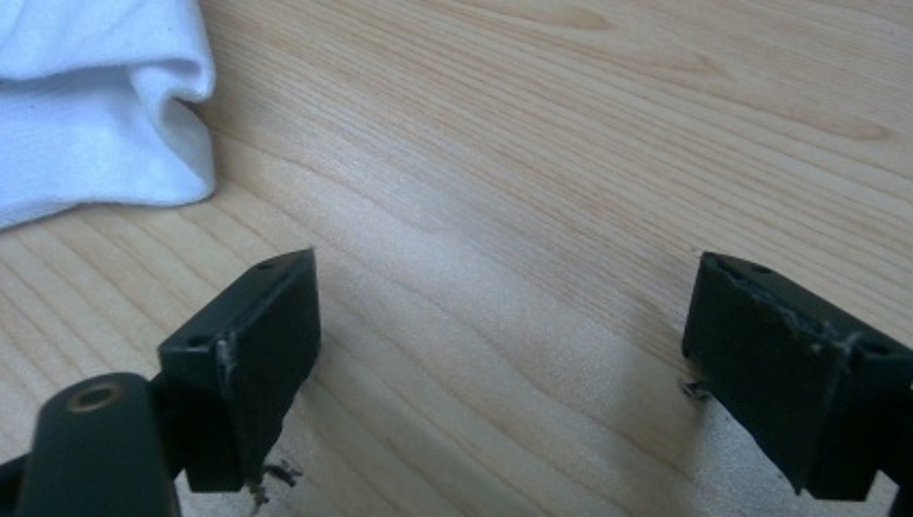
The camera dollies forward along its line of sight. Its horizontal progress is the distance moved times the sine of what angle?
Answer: 28°
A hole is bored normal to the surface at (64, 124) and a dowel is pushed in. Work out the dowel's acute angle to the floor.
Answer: 87°
